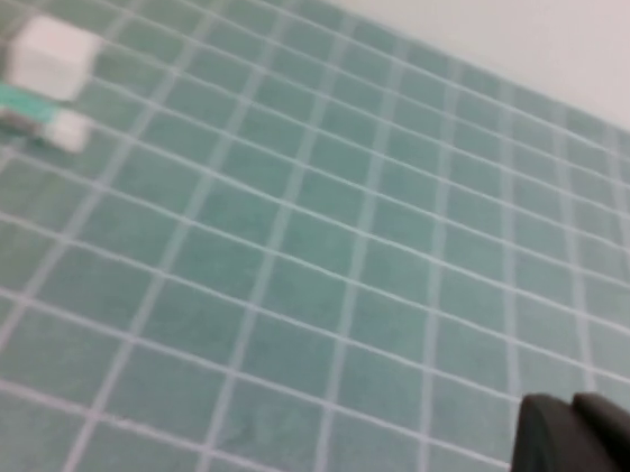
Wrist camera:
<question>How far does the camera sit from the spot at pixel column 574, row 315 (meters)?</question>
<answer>Looking through the camera, the spot at pixel column 574, row 315 is about 0.435 m away.</answer>
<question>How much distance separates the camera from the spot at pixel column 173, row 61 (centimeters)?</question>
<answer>Seen from the camera, the spot at pixel column 173, row 61 lies at a depth of 45.6 cm.</answer>
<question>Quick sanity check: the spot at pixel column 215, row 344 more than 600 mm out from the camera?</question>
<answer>No</answer>
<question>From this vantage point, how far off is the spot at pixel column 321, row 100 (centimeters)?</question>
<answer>The distance between the lens and the spot at pixel column 321, row 100 is 49.2 cm.</answer>
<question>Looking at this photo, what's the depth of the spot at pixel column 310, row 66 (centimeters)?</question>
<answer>The z-distance from the camera to the spot at pixel column 310, row 66 is 51.5 cm.</answer>
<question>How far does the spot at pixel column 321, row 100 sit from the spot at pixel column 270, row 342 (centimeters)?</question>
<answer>distance from the spot at pixel column 270, row 342 to the spot at pixel column 321, row 100 is roughly 22.1 cm</answer>
